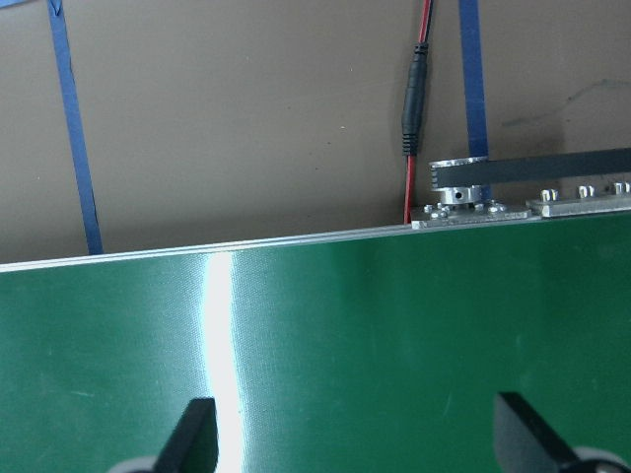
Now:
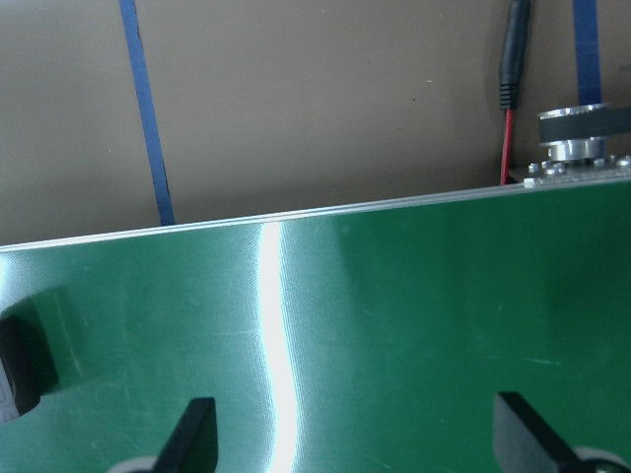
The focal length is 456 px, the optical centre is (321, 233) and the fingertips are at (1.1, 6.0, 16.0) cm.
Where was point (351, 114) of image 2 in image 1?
[273, 154]
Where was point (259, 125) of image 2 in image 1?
[187, 160]
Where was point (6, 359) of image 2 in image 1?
out of view
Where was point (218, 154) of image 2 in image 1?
[147, 184]
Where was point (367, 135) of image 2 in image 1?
[287, 173]
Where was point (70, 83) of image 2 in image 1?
[0, 111]
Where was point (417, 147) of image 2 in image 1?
[332, 185]
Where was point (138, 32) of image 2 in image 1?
[70, 66]
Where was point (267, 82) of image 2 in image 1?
[195, 120]
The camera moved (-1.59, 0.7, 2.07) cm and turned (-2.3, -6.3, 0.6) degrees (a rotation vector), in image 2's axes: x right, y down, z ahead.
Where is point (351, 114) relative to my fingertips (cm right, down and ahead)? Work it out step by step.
Match in image 1: (273, 154)
Lens distortion: small
With the camera's turn undone = (273, 154) rotated by (2.3, 6.3, -0.6) degrees = (322, 136)
Shift in x = 322 − 351 = -29 px
Pixels from centre = 322 − 321 = 1 px
Depth = (focal length × move right − pixels from centre × move ahead) ÷ shift = (456 × (-1.59) − 1 × 2.07) ÷ (-29) = (-725.04 − 2.07) ÷ (-29) = -727.11 ÷ (-29) = 25.1 cm
Right of the camera = (x − centre x) × depth ÷ focal length = (351 − 321) × 25.1 ÷ 456 = 1.7 cm
Down from the camera = (y − centre y) × depth ÷ focal length = (114 − 233) × 25.1 ÷ 456 = -6.6 cm
Offset = (right, down, depth) − fingertips = (1.7, -6.6, 25.1) − (1.1, 6.0, 16.0) = (0.6, -12.6, 9.1) cm
Between the fingers? no
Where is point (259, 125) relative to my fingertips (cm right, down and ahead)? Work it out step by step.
Match in image 1: (187, 160)
Lens distortion: small
With the camera's turn undone = (187, 160) rotated by (2.3, 6.3, -0.6) degrees = (238, 144)
Shift in x = 238 − 259 = -21 px
Pixels from centre = 238 − 321 = -83 px
Depth = (focal length × move right − pixels from centre × move ahead) ÷ shift = (456 × (-1.59) − (-83) × 2.07) ÷ (-21) = (-725.04 − (-171.81)) ÷ (-21) = -553.23 ÷ (-21) = 26.3 cm
Right of the camera = (x − centre x) × depth ÷ focal length = (259 − 321) × 26.3 ÷ 456 = -3.6 cm
Down from the camera = (y − centre y) × depth ÷ focal length = (125 − 233) × 26.3 ÷ 456 = -6.2 cm
Offset = (right, down, depth) − fingertips = (-3.6, -6.2, 26.3) − (1.1, 6.0, 16.0) = (-4.7, -12.2, 10.3) cm
Between the fingers? no
